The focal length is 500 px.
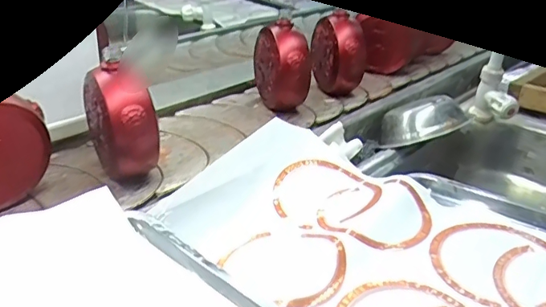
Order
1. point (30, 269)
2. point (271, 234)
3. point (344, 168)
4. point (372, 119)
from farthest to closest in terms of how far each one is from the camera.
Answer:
point (372, 119)
point (344, 168)
point (271, 234)
point (30, 269)

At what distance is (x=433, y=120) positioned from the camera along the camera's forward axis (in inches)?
33.19

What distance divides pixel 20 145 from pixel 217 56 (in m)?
0.62

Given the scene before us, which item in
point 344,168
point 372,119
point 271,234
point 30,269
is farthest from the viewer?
point 372,119

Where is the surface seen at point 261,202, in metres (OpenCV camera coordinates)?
(-0.015, 0.061, 0.628)

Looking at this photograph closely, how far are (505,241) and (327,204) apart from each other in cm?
21.2

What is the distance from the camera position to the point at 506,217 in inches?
23.93

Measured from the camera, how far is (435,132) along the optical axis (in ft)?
2.68

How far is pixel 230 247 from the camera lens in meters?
0.58

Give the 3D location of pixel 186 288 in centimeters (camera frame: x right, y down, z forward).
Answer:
(-7.4, 11.6, 43.2)

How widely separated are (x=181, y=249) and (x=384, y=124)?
1.655ft

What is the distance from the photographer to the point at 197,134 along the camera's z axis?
0.77 m

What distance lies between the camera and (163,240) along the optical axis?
47.6cm

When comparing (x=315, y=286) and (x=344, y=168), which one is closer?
(x=315, y=286)

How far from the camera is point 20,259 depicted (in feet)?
1.51

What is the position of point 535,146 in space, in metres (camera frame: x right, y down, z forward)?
(0.485, -0.013, 0.928)

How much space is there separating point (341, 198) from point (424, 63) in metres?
0.65

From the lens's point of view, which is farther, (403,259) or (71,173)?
(71,173)

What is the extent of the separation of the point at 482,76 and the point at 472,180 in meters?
0.20

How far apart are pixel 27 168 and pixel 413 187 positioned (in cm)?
47.2

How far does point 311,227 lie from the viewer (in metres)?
0.60

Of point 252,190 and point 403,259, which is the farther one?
point 252,190

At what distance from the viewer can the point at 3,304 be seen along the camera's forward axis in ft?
1.41
